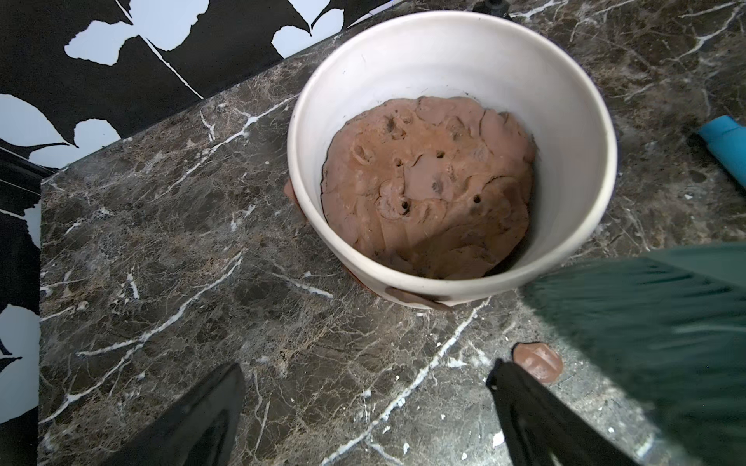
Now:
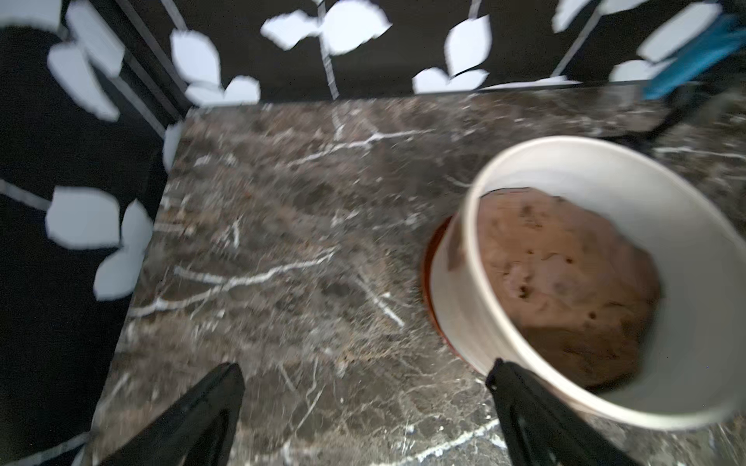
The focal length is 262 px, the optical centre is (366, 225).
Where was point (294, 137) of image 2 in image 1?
[166, 159]
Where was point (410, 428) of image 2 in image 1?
[368, 392]
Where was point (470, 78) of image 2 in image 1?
[329, 21]
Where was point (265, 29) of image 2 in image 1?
[71, 55]
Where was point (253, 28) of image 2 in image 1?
[57, 58]
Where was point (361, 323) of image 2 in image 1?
[290, 315]
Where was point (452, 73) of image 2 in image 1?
[309, 23]
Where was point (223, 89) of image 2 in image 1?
[71, 144]
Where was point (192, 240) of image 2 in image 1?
[87, 314]
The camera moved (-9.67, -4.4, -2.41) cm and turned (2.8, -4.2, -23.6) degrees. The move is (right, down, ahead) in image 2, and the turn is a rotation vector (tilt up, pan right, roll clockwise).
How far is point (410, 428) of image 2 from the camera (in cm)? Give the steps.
Match in image 1: (368, 392)
Lens distortion: small, but non-square pixels can throw off triangulation
Depth by eye ≈ 29.2 cm
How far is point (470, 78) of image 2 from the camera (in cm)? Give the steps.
Match in image 1: (329, 21)
Lens distortion: small, but non-square pixels can throw off triangulation
Depth by eye ≈ 51.6 cm
